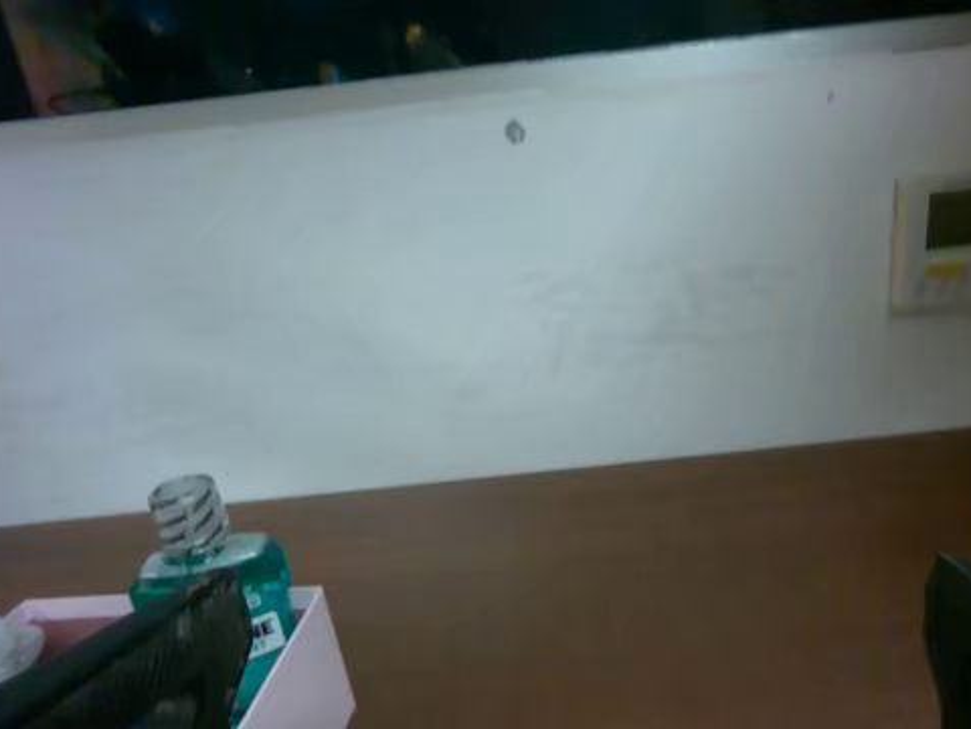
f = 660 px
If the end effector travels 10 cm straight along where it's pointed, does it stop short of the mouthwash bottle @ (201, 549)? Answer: Yes
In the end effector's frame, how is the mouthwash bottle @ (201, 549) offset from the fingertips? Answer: 7.5 in to the left; 6.3 in down; 7.7 in forward
